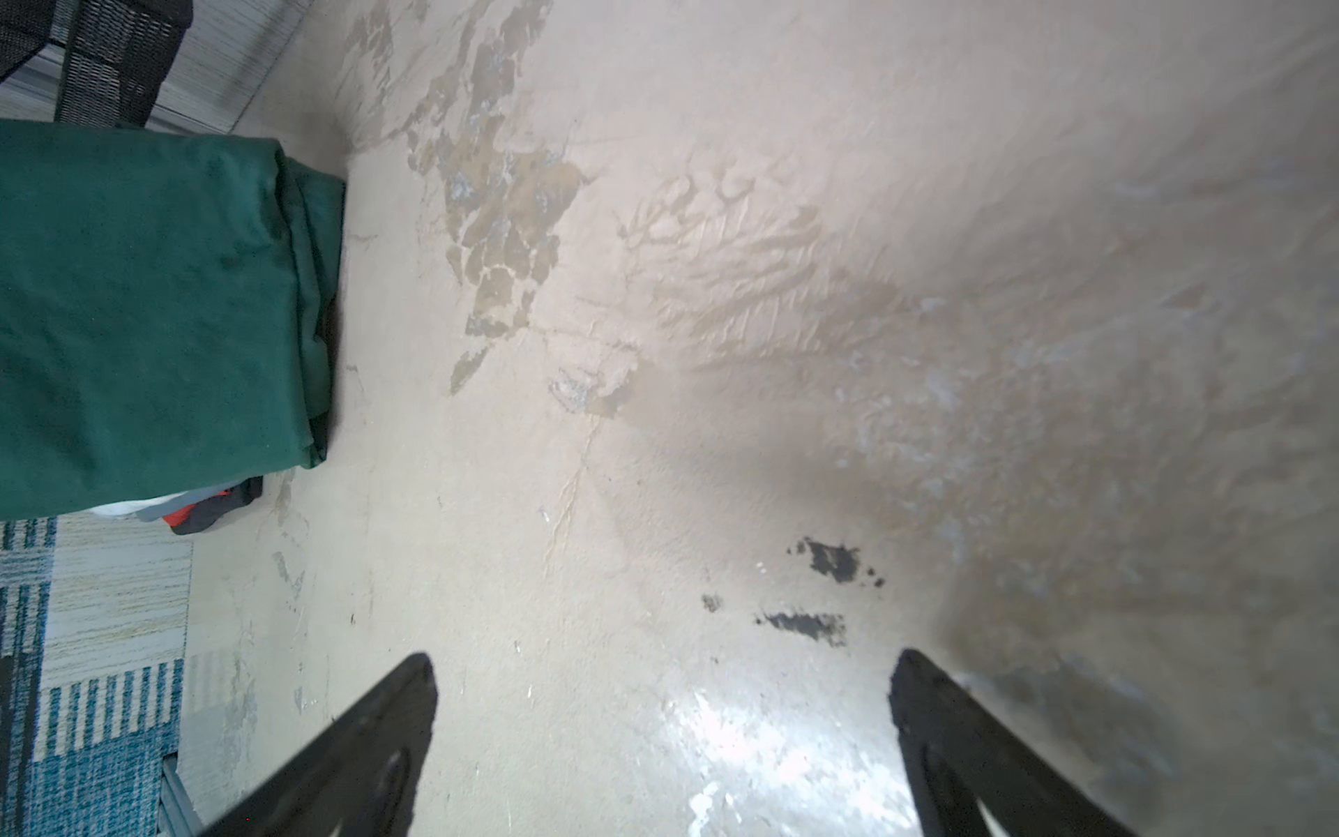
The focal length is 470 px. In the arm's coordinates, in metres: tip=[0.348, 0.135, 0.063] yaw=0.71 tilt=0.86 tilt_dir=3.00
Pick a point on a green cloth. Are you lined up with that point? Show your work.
Green cloth: at (169, 242)
Going straight down, the gripper lands at: (757, 626)
Offset right in the picture ≈ -0.331 m
Offset up in the picture ≈ 0.171 m
Picture right, in the arm's axes = (cos(yaw), sin(yaw)) = (cos(0.71), sin(0.71)) = (0.758, 0.652)
Picture up, in the arm's axes = (-sin(yaw), cos(yaw)) = (-0.652, 0.758)
Move = offset right * picture right + offset up * picture up = -0.331 * (0.758, 0.652) + 0.171 * (-0.652, 0.758) = (-0.362, -0.086) m
New position = tip + move = (0.348, 0.135) + (-0.362, -0.086) = (-0.014, 0.049) m
Length of the move = sqrt((-0.362)^2 + (-0.086)^2) = 0.372 m
Lined up (within 0.02 m)? 0.372 >= 0.02, so no
